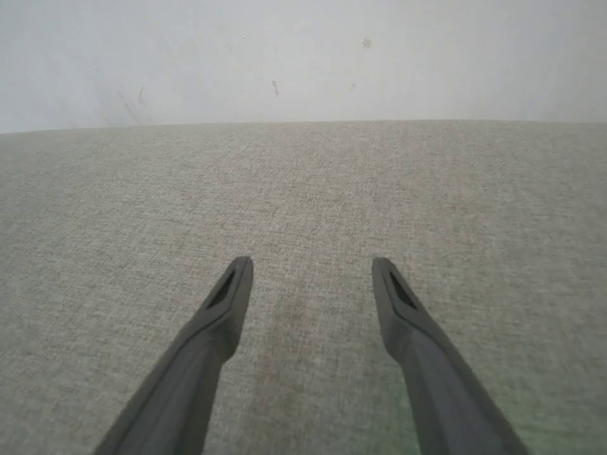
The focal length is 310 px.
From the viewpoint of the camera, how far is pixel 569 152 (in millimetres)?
194

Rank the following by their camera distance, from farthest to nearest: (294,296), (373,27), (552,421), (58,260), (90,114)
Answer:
(90,114) > (373,27) > (58,260) > (294,296) > (552,421)

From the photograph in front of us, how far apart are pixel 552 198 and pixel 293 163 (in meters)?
0.151

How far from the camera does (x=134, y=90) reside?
0.494 metres

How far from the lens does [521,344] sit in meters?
0.100

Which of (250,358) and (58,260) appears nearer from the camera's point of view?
(250,358)

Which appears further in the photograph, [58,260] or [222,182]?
[222,182]

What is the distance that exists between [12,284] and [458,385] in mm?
190

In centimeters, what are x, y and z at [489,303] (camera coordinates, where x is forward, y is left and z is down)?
(11.3, -6.8, 2.8)

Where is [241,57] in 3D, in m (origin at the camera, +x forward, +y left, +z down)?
(0.416, 0.083, -0.227)

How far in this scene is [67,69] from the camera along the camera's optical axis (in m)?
0.501

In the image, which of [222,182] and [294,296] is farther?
[222,182]

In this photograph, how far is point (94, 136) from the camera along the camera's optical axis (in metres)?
0.324

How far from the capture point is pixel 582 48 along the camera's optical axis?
309 millimetres

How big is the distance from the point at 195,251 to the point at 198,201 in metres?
0.044

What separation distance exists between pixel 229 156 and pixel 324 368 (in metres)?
0.178

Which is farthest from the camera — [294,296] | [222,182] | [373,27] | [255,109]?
[255,109]

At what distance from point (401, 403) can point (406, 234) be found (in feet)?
0.243

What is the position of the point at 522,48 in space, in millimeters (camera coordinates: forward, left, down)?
(325, -238, -195)

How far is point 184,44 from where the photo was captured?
16.68 inches

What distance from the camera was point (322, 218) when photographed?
160 millimetres

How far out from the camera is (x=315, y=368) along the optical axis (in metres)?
0.102

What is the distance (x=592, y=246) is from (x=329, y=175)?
134 millimetres
